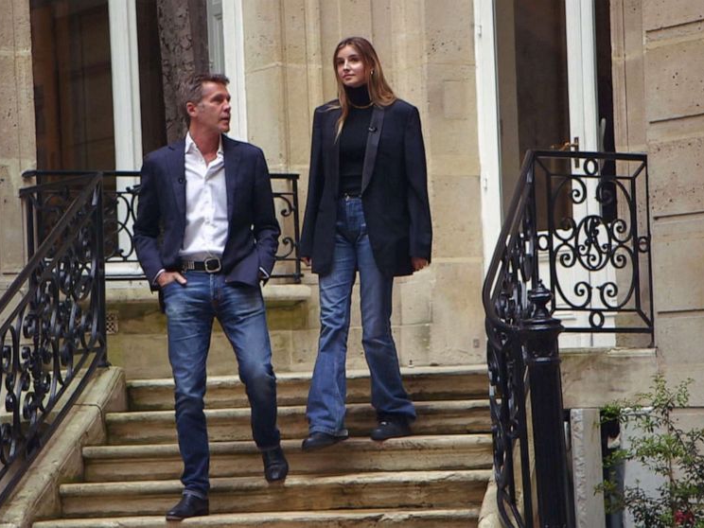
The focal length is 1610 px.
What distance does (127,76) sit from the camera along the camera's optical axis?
1027cm

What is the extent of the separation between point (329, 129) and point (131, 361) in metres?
2.48

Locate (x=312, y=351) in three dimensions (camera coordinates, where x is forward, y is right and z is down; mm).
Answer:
(9366, -229, 510)

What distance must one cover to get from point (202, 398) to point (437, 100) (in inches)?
113

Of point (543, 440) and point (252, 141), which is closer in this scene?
point (543, 440)

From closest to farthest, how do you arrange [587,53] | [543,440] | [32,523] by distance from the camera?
[543,440], [32,523], [587,53]

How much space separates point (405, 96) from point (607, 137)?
1237 millimetres

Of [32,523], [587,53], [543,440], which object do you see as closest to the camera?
[543,440]

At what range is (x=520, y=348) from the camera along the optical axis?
6.30 metres

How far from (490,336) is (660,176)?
1.50 m

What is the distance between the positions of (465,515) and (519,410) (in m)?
0.66

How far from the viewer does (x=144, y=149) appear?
33.9 ft

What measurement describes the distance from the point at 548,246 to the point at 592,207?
113 centimetres

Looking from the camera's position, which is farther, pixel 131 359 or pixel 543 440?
pixel 131 359

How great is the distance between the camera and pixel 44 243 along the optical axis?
775cm

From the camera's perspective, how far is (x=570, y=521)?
6.21 metres

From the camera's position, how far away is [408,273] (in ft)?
23.8

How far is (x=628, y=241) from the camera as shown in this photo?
26.3 feet

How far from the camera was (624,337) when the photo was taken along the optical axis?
8.17m

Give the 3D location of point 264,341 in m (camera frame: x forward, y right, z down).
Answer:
(7.03, -0.38, 0.34)

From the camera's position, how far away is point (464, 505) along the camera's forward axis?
7015 mm

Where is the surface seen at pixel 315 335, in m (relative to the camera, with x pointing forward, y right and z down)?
(9.40, -0.21, 0.42)

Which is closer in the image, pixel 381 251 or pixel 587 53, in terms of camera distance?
pixel 381 251
